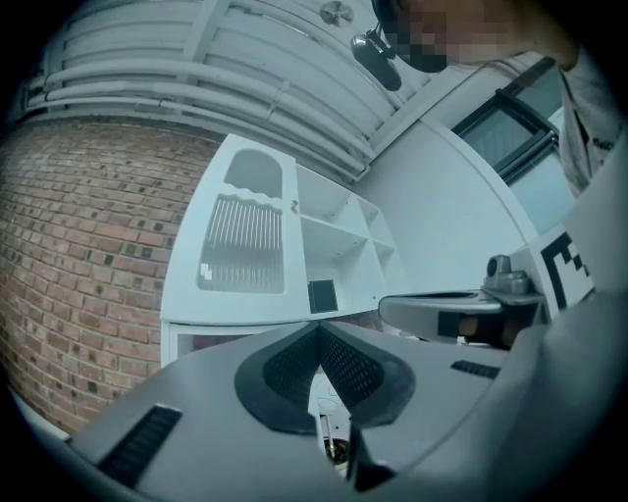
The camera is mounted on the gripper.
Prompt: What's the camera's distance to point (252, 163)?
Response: 0.450m

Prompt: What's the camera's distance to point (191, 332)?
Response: 0.198m

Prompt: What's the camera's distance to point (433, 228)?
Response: 0.910m

